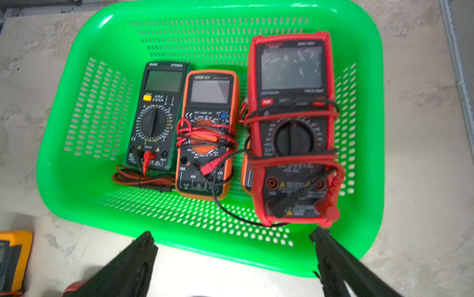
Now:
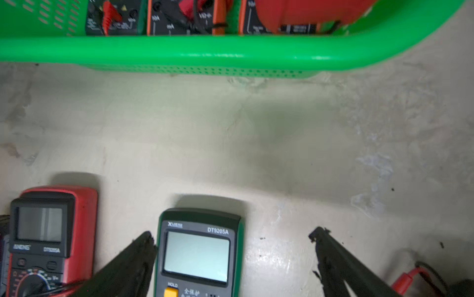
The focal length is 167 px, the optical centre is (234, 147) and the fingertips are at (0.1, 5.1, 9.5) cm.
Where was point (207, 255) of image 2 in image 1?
out of view
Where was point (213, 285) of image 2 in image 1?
out of view
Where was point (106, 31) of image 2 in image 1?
[144, 171]
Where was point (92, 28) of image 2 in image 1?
[132, 161]
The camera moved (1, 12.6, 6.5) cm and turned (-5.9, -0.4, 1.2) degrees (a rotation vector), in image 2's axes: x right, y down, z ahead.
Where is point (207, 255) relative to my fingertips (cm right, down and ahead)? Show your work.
Match in image 1: out of view, so can't triangulate
Estimated depth ≈ 15.5 cm
Right of the camera ≈ -2.4 cm
Down from the camera ≈ 9.3 cm
Offset = (right, down, depth) − fingertips = (-2.4, 9.3, 15.5) − (0.1, 5.1, 9.5) = (-2.5, 4.2, 6.0) cm
Between the fingers? no
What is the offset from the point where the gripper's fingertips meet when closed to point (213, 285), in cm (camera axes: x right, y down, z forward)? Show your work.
Match in image 1: out of view, so can't triangulate
Estimated depth ≈ 15.0 cm
Right of the camera ≈ -1.9 cm
Down from the camera ≈ 11.6 cm
Offset = (right, down, depth) − fingertips = (-1.9, 11.6, 15.0) − (0.1, 5.1, 9.5) = (-2.0, 6.5, 5.5) cm
Between the fingers? no
